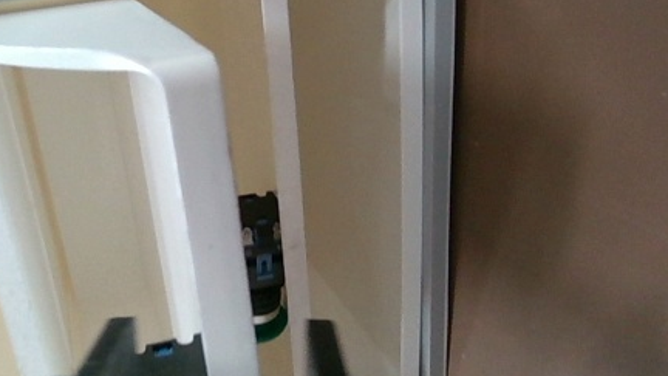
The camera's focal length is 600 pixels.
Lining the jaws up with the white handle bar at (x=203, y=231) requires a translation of 0 cm left and 5 cm up.
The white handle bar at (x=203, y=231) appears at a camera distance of 13 cm.
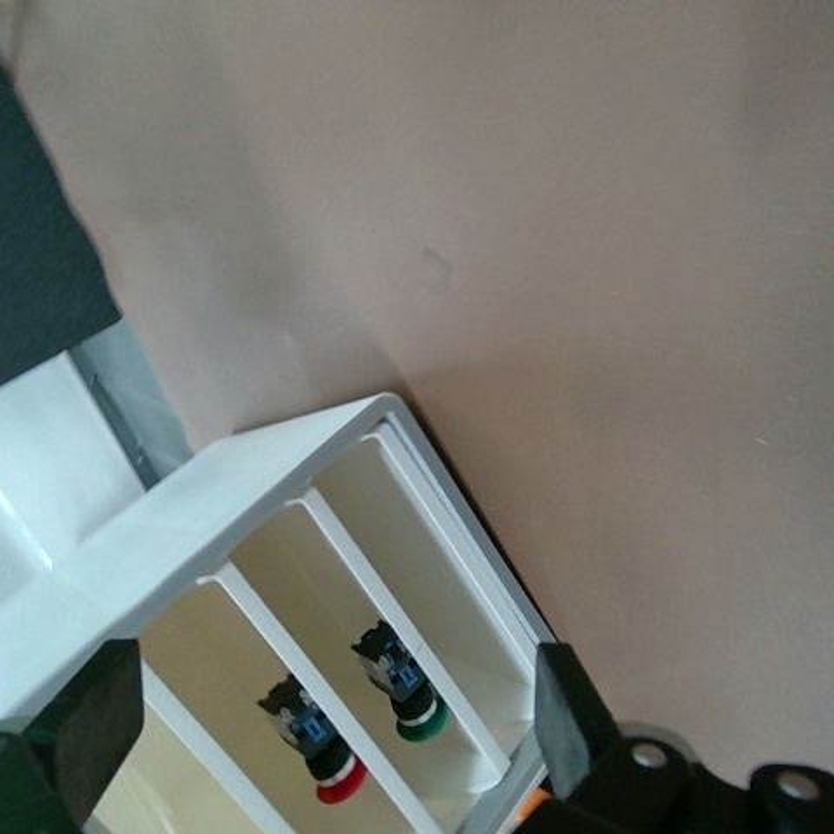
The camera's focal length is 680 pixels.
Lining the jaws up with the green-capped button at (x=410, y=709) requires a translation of 3 cm right and 15 cm down.
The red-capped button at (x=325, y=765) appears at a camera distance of 43 cm.
